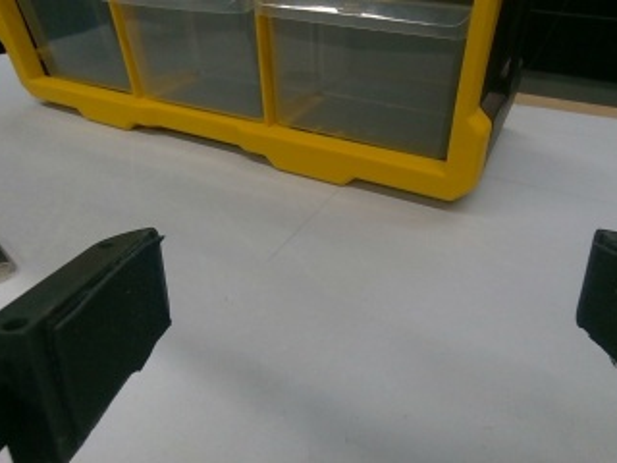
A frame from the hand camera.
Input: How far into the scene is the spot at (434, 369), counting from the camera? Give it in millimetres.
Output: 154 millimetres
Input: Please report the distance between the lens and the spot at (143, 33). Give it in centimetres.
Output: 28.9 centimetres
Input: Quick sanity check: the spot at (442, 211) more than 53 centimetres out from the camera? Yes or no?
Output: no
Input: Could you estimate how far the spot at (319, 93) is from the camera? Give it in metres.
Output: 0.245 metres
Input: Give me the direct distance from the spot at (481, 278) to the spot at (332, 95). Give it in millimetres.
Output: 131 millimetres
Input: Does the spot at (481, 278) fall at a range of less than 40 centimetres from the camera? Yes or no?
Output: yes
